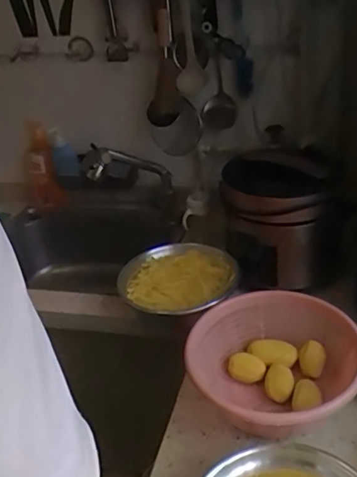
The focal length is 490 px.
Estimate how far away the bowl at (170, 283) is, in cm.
103.6
